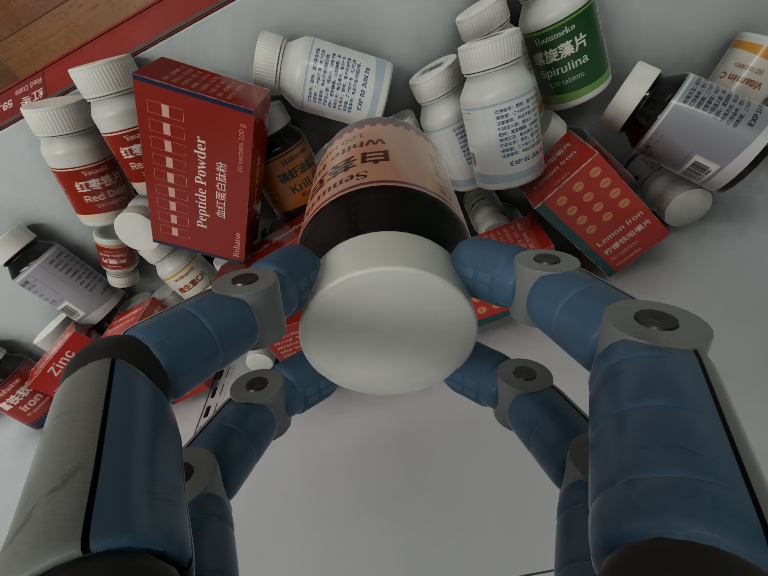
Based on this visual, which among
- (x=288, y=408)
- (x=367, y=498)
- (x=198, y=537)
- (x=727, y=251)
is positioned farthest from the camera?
(x=727, y=251)

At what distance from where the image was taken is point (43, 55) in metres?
1.15

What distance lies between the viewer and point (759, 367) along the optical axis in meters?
0.26

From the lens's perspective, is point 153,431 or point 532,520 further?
point 532,520

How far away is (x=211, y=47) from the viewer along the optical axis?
341 mm

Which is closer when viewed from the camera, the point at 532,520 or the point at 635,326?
the point at 635,326

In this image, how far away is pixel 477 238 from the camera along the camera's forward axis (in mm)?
121

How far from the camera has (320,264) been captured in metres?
0.12

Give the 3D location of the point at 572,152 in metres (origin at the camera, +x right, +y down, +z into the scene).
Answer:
(0.143, -0.103, 0.311)

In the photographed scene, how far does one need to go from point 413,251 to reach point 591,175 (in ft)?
0.80

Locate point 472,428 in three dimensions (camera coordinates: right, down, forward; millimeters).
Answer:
(65, 104, 302)

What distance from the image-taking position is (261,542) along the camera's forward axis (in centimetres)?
30.1

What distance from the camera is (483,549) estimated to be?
0.24 metres

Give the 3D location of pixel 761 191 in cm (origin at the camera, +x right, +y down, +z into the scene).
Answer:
(33.4, -8.5, 36.1)

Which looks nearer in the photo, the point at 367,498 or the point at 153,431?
the point at 153,431

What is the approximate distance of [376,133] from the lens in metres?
0.17

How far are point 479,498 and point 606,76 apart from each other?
329 millimetres

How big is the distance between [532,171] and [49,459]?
32.3cm

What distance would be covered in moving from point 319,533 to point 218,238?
24.3 cm

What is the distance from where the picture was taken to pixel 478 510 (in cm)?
25.9

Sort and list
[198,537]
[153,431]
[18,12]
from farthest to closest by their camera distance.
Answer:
1. [18,12]
2. [198,537]
3. [153,431]

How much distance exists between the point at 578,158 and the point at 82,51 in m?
0.43

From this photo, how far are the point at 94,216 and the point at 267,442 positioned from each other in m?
0.36
